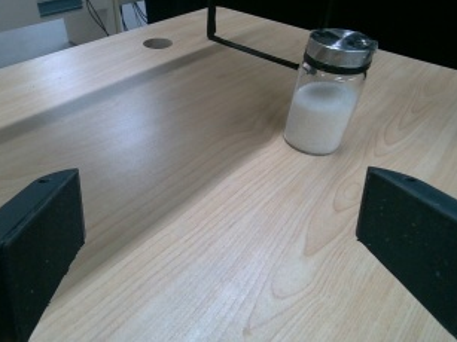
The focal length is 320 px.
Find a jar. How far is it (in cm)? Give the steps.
Pixel: (326, 89)
Edges: (303, 152), (347, 30)
Span in pixels = √((347 − 303)² + (152 − 30)²) = 130 px
Actual span ≈ 12.0 cm
Depth = focal length × actual span / span in pixels = 320 × 12.0 / 130 = 29.5 cm
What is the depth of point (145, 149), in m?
0.340
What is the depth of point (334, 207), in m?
0.281
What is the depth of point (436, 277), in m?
0.072
